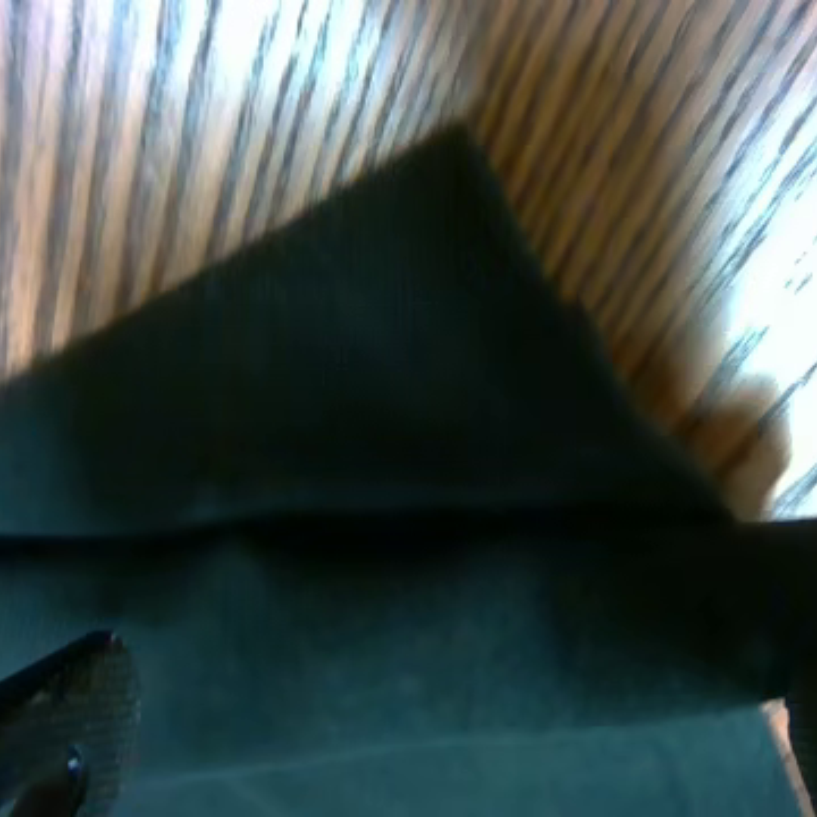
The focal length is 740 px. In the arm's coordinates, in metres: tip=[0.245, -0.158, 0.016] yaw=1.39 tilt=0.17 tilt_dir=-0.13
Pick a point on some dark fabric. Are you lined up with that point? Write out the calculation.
Dark fabric: pixel (334, 484)
Where the gripper would land: (459, 637)
Error right in the image ≈ -0.017 m
Error up in the image ≈ 0.015 m
Image right, in the arm's axes = (cos(yaw), sin(yaw)) = (cos(1.39), sin(1.39)) = (0.180, 0.984)
Image up, in the arm's axes = (-sin(yaw), cos(yaw)) = (-0.984, 0.180)
Move = error right × image right + error up × image up = -0.017 × (0.180, 0.984) + 0.015 × (-0.984, 0.180) = (-0.018, -0.014) m
New position = tip + move = (0.245, -0.158) + (-0.018, -0.014) = (0.227, -0.172) m
Length of the move = √((-0.018)² + (-0.014)²) = 0.023 m
Lined up (within 0.02 m)? 0.023 ≥ 0.02, so no
